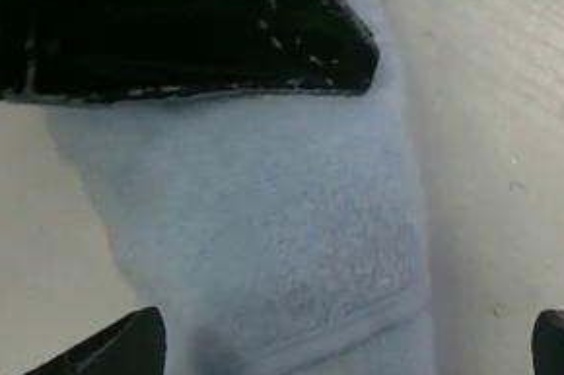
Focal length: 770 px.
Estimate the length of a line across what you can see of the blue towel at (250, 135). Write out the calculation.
Actual span: about 8.1 cm
Edge pixels: (92, 196), (401, 78)
Span in the image = sqrt((401 - 92)^2 + (196 - 78)^2) = 331 px
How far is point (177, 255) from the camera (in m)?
0.169
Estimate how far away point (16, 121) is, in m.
0.237
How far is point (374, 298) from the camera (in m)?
0.173
